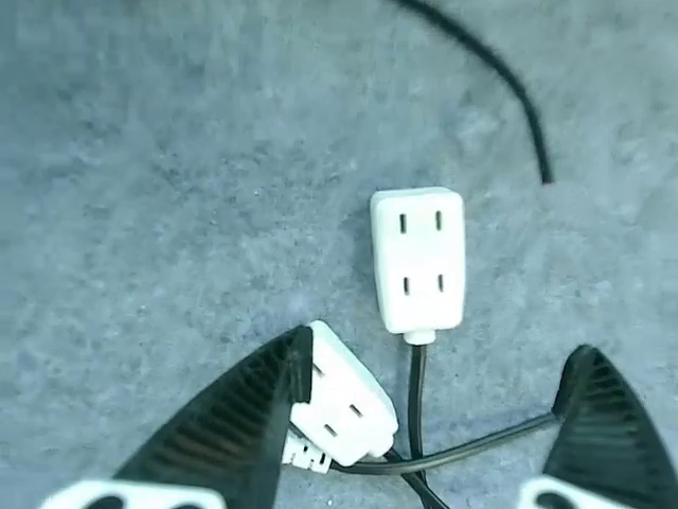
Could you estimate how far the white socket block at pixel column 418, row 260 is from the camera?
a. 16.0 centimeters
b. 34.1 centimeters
a. 16.0 centimeters
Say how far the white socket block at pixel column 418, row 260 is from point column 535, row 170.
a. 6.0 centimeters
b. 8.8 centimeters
a. 6.0 centimeters
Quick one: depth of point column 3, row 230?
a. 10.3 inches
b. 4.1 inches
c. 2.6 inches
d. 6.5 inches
d. 6.5 inches
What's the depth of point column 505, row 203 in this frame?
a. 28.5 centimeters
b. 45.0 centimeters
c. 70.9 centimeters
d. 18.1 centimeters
d. 18.1 centimeters
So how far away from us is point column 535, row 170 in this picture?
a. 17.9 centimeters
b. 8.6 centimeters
a. 17.9 centimeters
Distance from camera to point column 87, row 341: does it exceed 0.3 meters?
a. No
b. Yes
a. No
